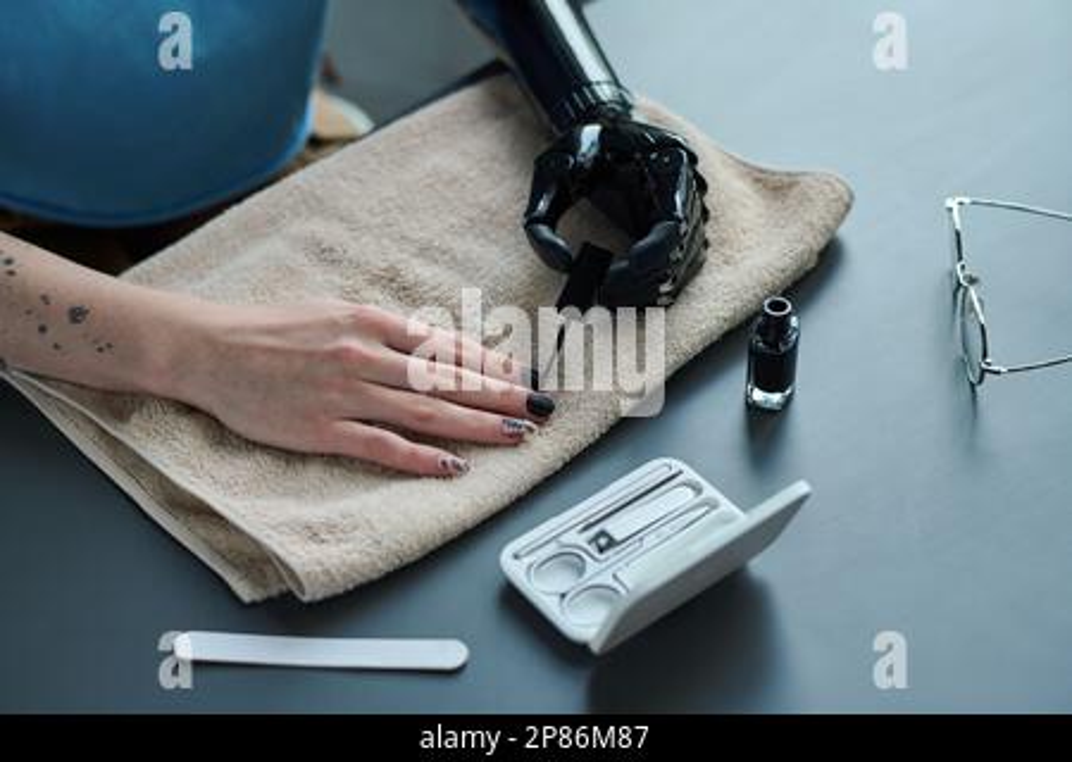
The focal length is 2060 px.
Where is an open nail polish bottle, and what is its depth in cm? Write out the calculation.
Location: (773, 355)
Edges: (765, 408), (780, 296)
Size in pixels = sqrt((780 - 765)^2 + (408 - 296)^2) = 113 px
True size ≈ 5.2 cm
Distance from the camera = focal length * true size / size in pixels = 2060 * 5.2 / 113 = 94.8 cm
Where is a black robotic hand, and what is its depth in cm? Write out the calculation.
Location: (630, 201)
Edges: (572, 129), (675, 298)
Size in pixels = sqrt((675 - 572)^2 + (298 - 129)^2) = 198 px
True size ≈ 9.8 cm
Distance from the camera = focal length * true size / size in pixels = 2060 * 9.8 / 198 = 102.0 cm
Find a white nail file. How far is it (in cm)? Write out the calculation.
Location: (322, 653)
Edges: (175, 646), (468, 658)
Size in pixels = sqrt((468 - 175)^2 + (658 - 646)^2) = 293 px
True size ≈ 12.6 cm
Distance from the camera = focal length * true size / size in pixels = 2060 * 12.6 / 293 = 88.6 cm
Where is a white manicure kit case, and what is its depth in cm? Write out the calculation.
Location: (639, 551)
Edges: (522, 594), (811, 491)
Size in pixels = sqrt((811 - 522)^2 + (594 - 491)^2) = 307 px
True size ≈ 13.4 cm
Distance from the camera = focal length * true size / size in pixels = 2060 * 13.4 / 307 = 89.9 cm
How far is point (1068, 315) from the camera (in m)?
1.007
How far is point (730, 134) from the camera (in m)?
1.118
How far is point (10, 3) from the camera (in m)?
1.038
